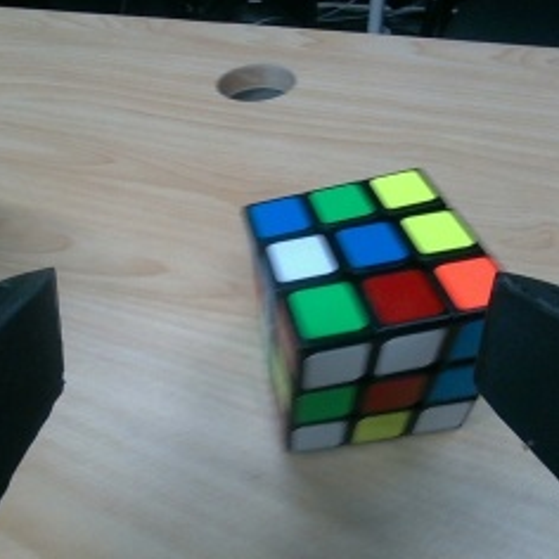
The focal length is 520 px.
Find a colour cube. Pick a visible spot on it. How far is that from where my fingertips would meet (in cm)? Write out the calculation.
Where the fingertips would meet: pixel (257, 314), depth ≈ 11.2 cm
Colour cube: pixel (375, 268), depth ≈ 12.9 cm
Forward = object depth - fingertip depth = 12.9 - 11.2 = 1.7 cm
Right of the fingertips ≈ 3.1 cm
Down from the fingertips ≈ -1.0 cm
Total distance = √(forward² + right² + down²) = √(1.7² + 3.1² + (-1.0)²) = 3.7 cm
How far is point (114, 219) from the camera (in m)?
0.245
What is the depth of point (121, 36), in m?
0.399
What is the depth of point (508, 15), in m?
0.760
